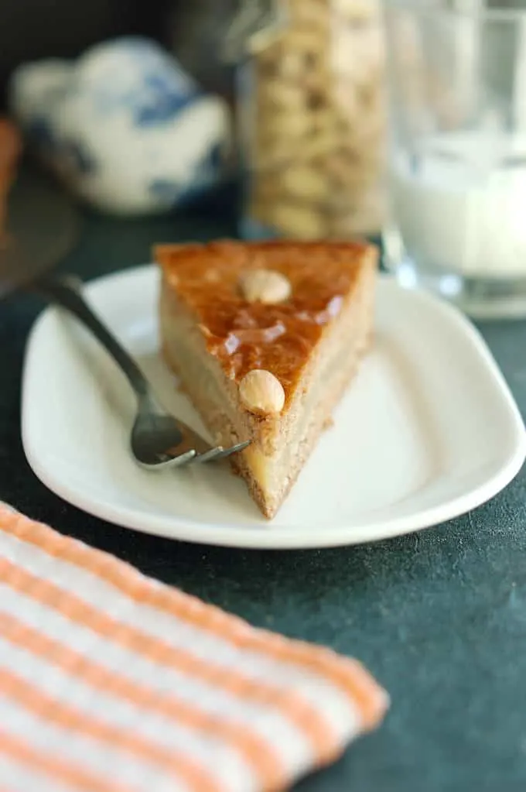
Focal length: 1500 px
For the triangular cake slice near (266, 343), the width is 7.4 centimetres.
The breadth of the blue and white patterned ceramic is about 10.7 centimetres.
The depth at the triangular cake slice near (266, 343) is 52.6 centimetres.
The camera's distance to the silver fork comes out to 53.5 centimetres.
